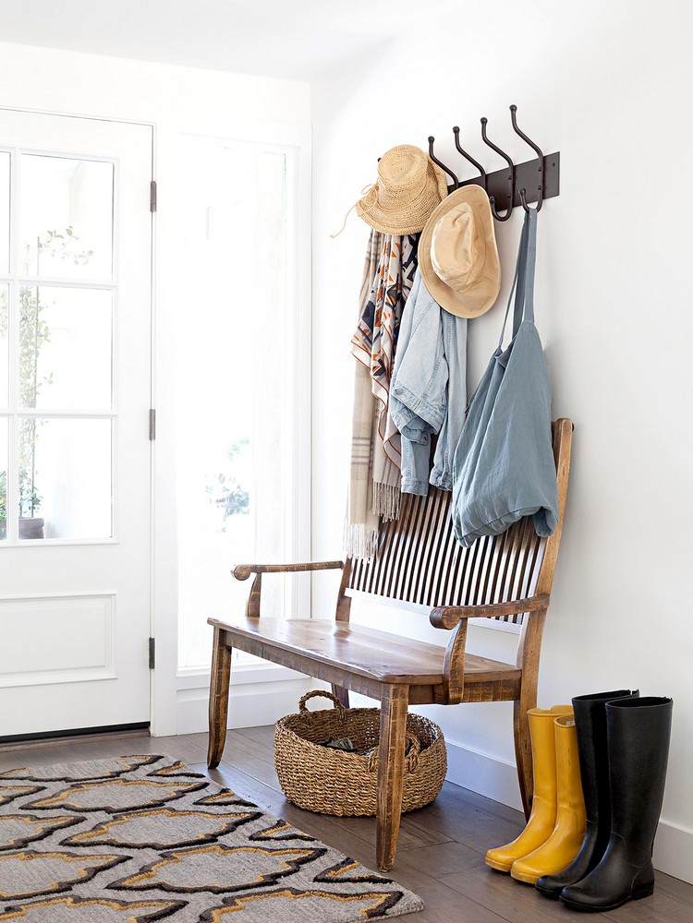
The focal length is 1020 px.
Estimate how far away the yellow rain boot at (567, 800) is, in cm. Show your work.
Edges: (572, 717), (525, 883)
Physical size ~ 38.3 cm
Apparent size = sqrt((572 - 525)**2 + (883 - 717)**2) = 173 px
Depth = focal length * physical size / apparent size = 1020 * 38.3 / 173 = 225.8 cm
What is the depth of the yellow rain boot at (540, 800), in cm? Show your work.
Edges: (559, 706), (509, 873)
Physical size ~ 39.6 cm
Apparent size = sqrt((559 - 509)**2 + (873 - 706)**2) = 174 px
Depth = focal length * physical size / apparent size = 1020 * 39.6 / 174 = 232.1 cm
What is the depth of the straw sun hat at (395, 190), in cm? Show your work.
Edges: (427, 152), (373, 230)
Physical size ~ 28.2 cm
Apparent size = sqrt((427 - 373)**2 + (230 - 152)**2) = 95 px
Depth = focal length * physical size / apparent size = 1020 * 28.2 / 95 = 302.8 cm
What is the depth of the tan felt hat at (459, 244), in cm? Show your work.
Edges: (453, 191), (472, 319)
Physical size ~ 36.2 cm
Apparent size = sqrt((472 - 453)**2 + (319 - 191)**2) = 129 px
Depth = focal length * physical size / apparent size = 1020 * 36.2 / 129 = 286.2 cm
